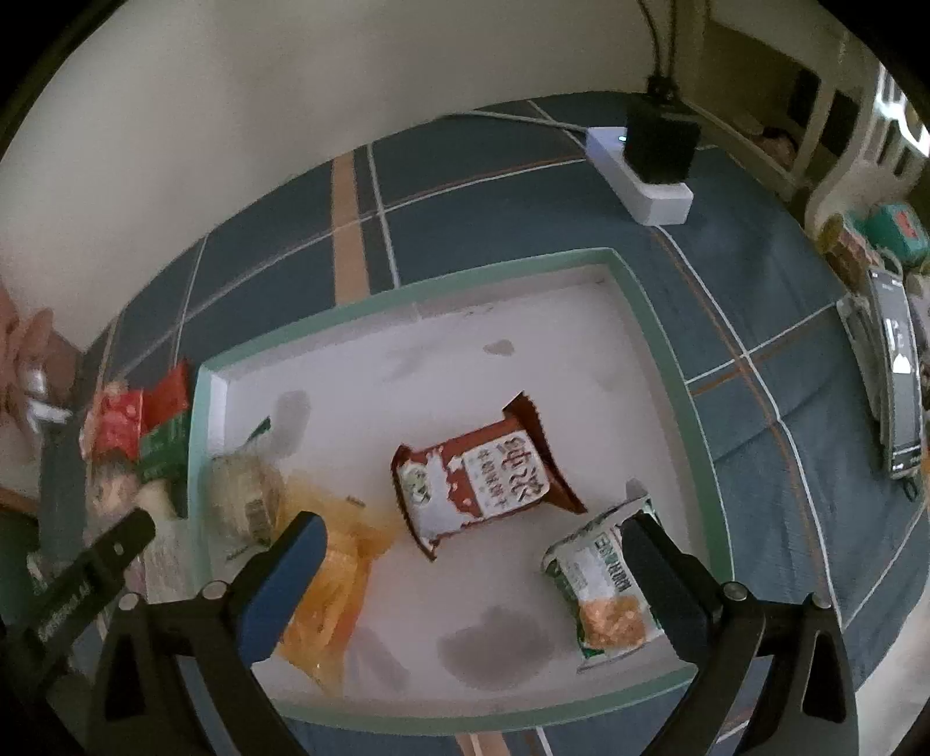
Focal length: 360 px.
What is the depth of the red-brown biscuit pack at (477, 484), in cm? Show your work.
Physical span ≈ 7.0 cm
Endpoints: (403, 517), (550, 453)
Apparent span = √((550 − 403)² + (517 − 453)²) = 160 px
Depth = focal length × physical span ÷ apparent span = 360 × 7.0 ÷ 160 = 15.8 cm
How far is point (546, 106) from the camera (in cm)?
29.9
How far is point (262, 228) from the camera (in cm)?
29.4
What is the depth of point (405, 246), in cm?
24.0
